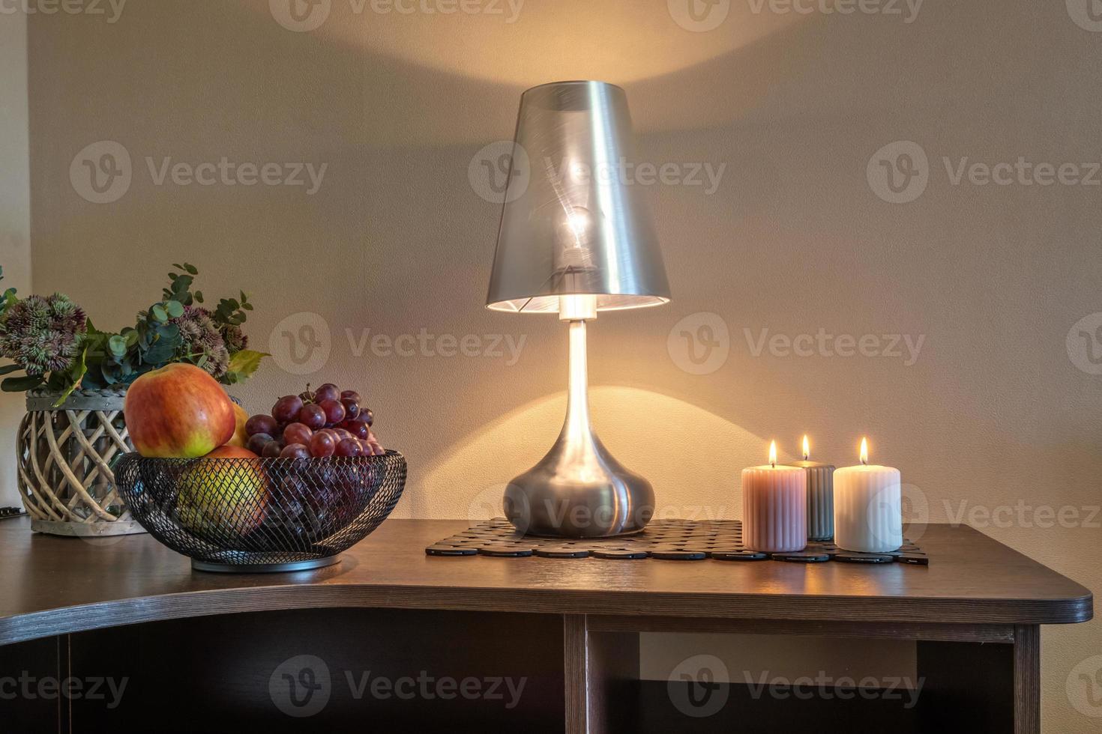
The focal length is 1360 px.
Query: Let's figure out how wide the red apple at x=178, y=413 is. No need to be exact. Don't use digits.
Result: Eighty-six millimetres
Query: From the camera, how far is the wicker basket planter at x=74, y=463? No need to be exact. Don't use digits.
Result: One thousand two hundred fifty-five millimetres
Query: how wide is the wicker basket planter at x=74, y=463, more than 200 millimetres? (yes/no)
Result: No
